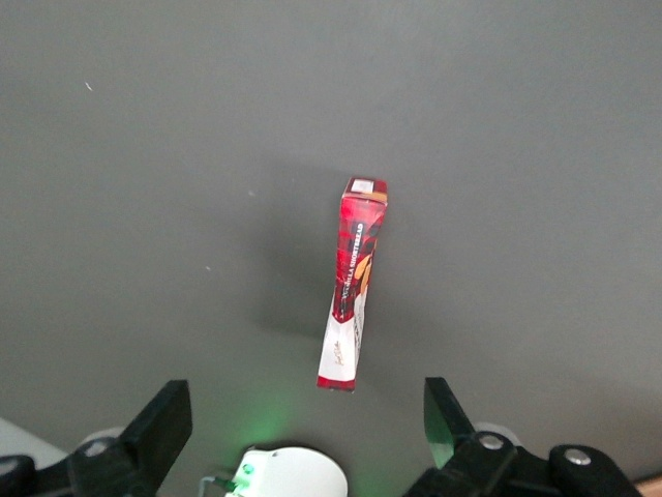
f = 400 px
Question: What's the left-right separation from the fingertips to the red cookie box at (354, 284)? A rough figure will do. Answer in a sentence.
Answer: My estimate is 3 cm right.

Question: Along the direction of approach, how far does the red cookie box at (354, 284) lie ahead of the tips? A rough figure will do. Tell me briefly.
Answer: About 22 cm along the axis.

